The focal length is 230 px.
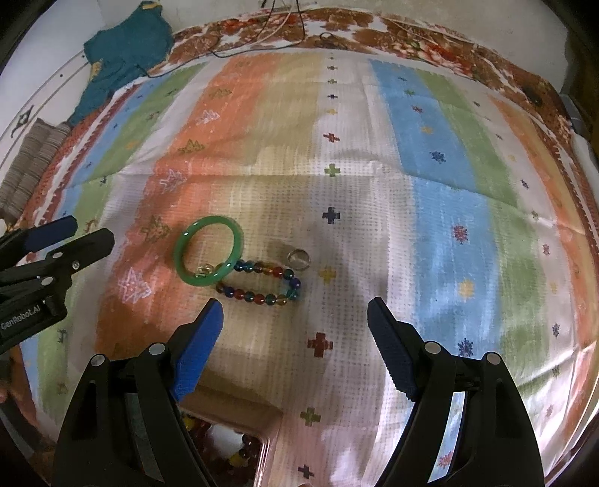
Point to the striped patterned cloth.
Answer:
(430, 150)

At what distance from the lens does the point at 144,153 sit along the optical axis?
27.5 centimetres

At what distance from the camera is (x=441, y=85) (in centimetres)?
34.0

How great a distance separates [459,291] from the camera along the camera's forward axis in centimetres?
17.7

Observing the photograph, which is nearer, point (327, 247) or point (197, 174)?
point (327, 247)

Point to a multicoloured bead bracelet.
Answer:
(262, 284)

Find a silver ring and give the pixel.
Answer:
(298, 259)

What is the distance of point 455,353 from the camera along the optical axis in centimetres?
15.4

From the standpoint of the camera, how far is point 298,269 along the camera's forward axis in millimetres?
196

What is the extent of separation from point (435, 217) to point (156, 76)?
0.746 m

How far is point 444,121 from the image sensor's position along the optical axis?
0.281 m

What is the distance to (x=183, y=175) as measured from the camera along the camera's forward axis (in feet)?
0.819

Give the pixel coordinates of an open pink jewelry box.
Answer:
(239, 416)

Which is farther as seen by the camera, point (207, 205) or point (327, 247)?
point (207, 205)

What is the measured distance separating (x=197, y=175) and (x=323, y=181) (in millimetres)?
149

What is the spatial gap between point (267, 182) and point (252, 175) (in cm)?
2.2

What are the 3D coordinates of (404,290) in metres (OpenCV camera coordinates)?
(0.090, 0.039, 0.181)

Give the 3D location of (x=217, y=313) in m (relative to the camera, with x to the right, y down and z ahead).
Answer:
(-0.040, 0.034, 0.105)

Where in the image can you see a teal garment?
(123, 52)

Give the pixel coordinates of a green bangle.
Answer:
[188,239]

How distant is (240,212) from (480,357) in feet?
0.918

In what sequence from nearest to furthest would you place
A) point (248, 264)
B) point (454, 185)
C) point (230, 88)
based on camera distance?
point (248, 264) → point (454, 185) → point (230, 88)

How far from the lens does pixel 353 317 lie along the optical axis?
0.568ft
